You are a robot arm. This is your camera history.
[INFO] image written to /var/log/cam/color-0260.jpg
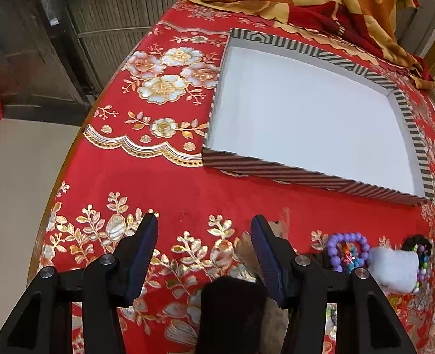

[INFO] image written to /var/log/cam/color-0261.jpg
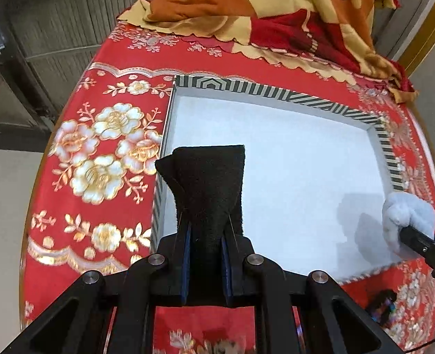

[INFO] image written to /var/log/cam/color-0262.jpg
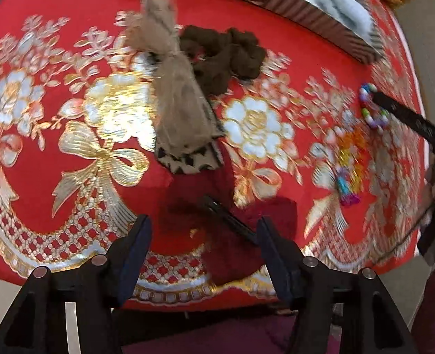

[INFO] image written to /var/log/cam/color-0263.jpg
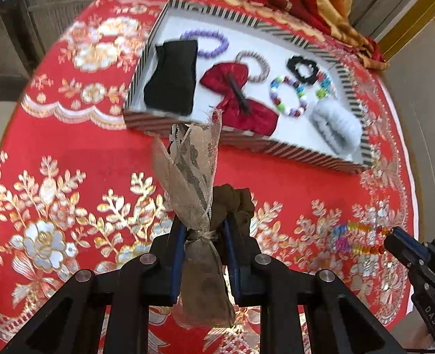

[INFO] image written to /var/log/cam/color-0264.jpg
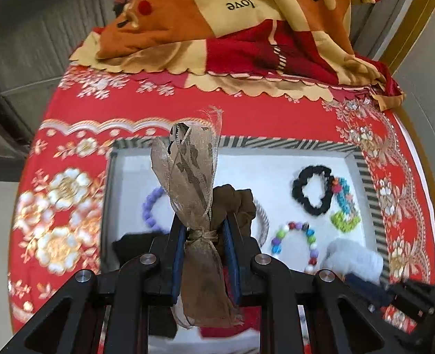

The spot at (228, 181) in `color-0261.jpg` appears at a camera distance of 12 centimetres.
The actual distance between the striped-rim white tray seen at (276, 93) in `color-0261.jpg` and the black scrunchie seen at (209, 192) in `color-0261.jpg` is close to 19 centimetres.
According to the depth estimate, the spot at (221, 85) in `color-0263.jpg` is 23 centimetres from the camera.
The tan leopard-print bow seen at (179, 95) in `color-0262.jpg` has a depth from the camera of 11 centimetres.
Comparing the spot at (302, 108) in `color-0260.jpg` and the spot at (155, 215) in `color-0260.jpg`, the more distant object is the spot at (302, 108) in `color-0260.jpg`.
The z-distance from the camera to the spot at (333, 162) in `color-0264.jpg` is 28 centimetres.
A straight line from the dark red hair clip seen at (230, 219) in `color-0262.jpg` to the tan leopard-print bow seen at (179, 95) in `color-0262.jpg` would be 8 centimetres long.
